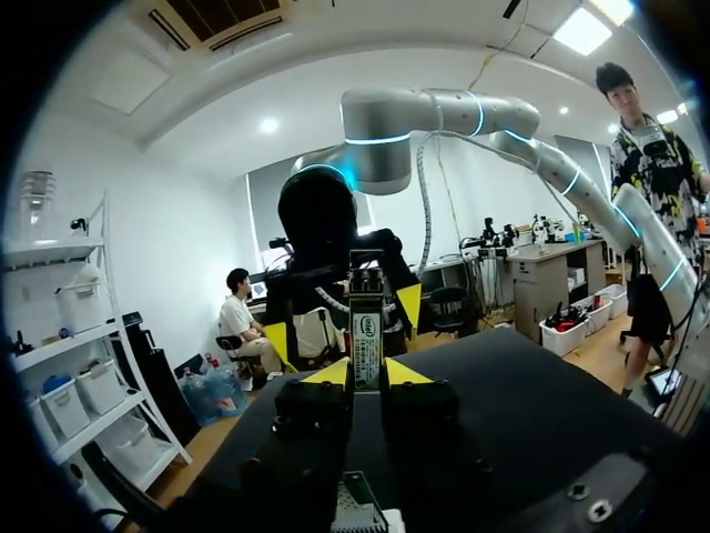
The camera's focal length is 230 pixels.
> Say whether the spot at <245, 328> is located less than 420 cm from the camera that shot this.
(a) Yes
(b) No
a
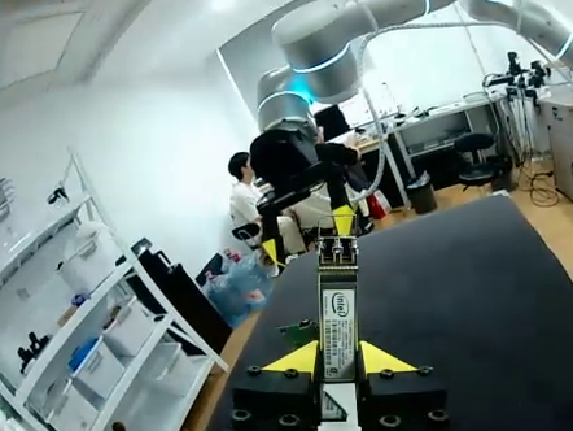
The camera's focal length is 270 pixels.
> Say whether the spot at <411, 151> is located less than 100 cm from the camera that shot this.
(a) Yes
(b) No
b
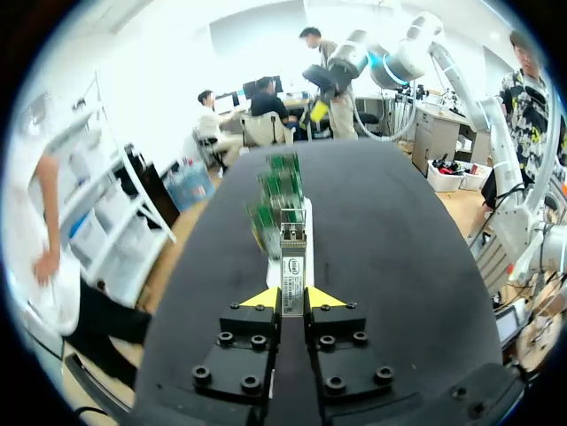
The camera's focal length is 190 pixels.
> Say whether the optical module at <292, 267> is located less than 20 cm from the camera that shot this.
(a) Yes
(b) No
a
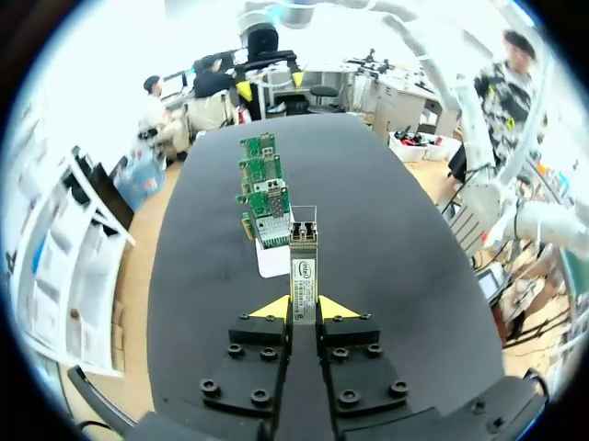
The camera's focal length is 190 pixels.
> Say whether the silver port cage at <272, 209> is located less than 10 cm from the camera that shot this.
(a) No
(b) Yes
a
